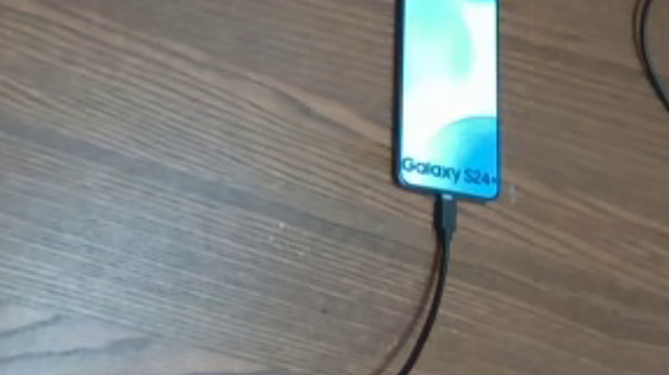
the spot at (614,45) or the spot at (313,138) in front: the spot at (313,138)
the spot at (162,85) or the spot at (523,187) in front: the spot at (162,85)
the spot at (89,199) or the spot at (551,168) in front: the spot at (89,199)
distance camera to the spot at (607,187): 0.559 metres
